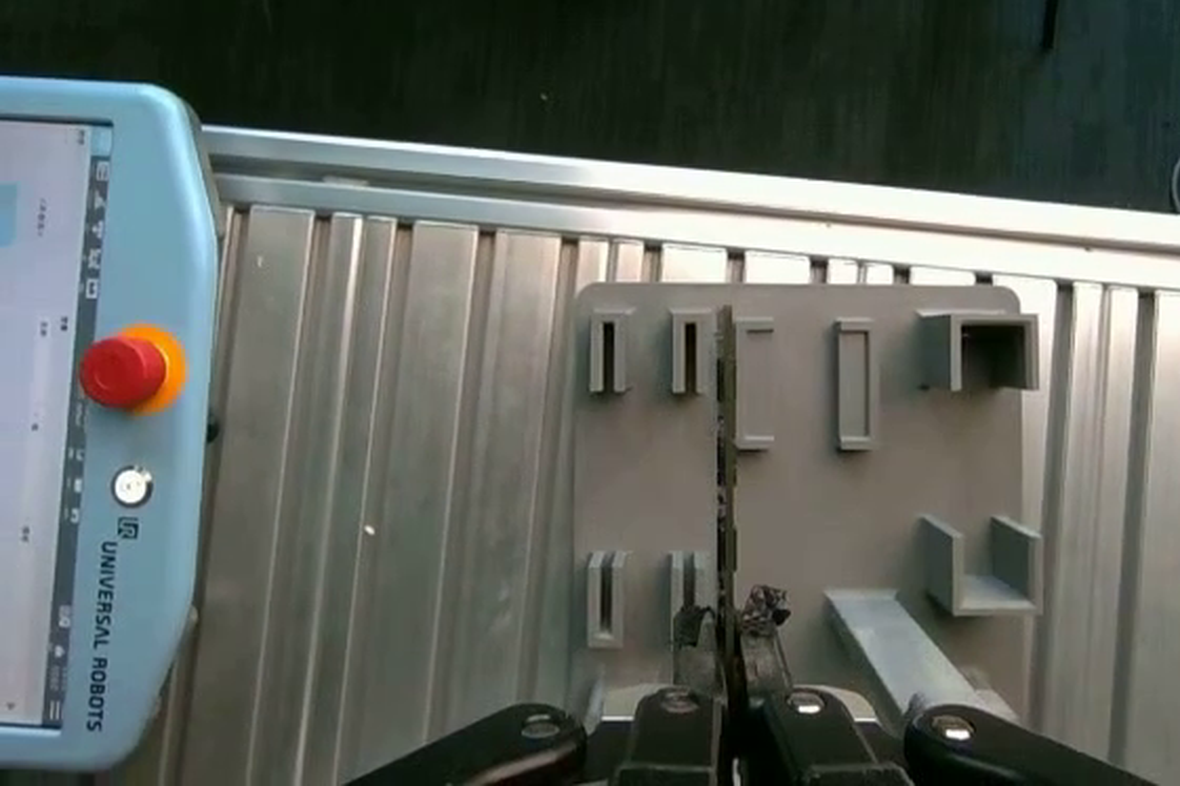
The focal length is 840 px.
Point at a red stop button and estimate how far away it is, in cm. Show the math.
Location: (123, 370)
Opposite edges: (124, 337), (124, 408)
Span in the image = 408 - 337 = 71 px
Actual span: about 2.9 cm
Distance = focal length * actual span / span in the image = 840 * 2.9 / 71 = 34.3 cm
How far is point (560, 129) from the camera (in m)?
1.181
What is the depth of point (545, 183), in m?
0.395
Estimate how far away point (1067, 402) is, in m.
0.393
